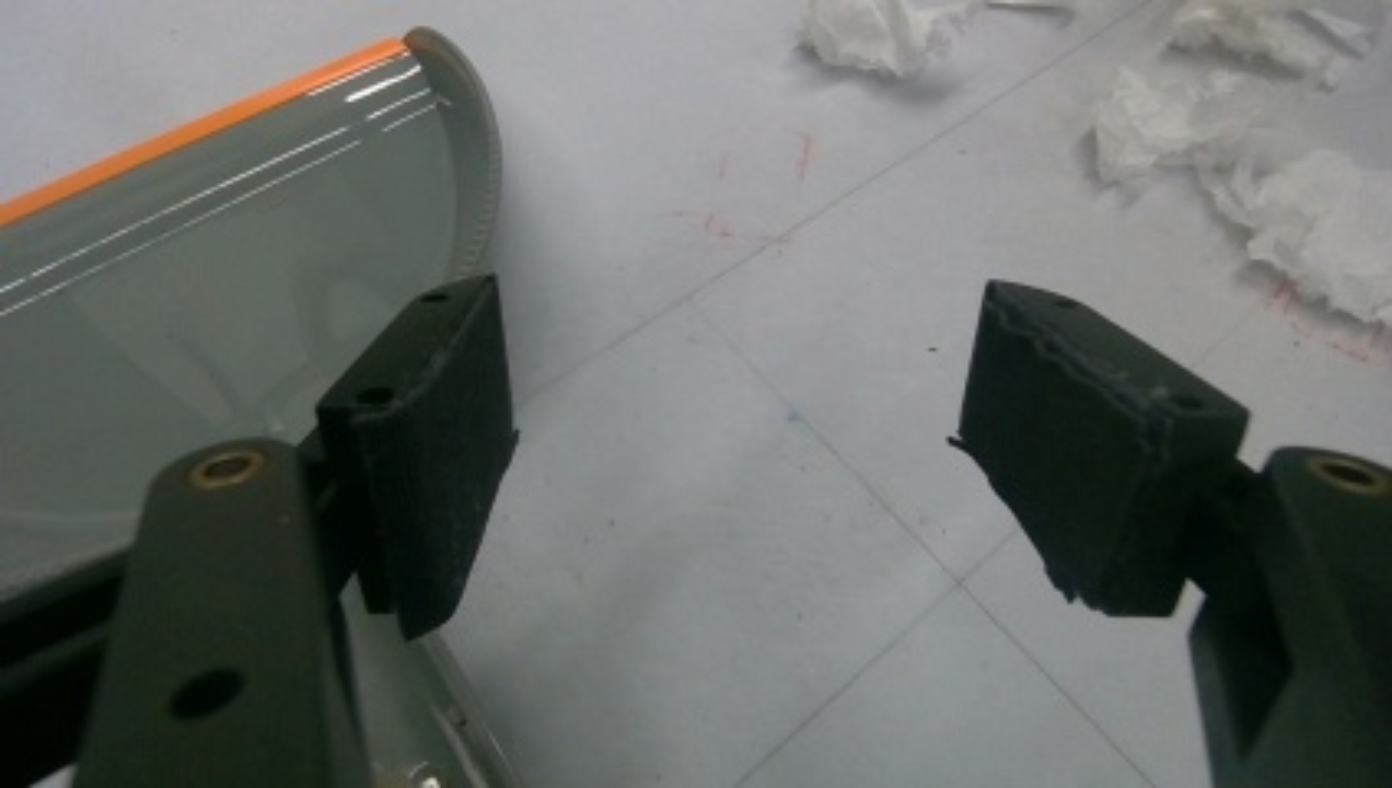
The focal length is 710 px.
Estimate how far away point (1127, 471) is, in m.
0.08
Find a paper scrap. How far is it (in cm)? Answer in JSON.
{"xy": [881, 37], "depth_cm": 21.2}
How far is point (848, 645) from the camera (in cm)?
13.9
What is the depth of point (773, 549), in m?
0.15
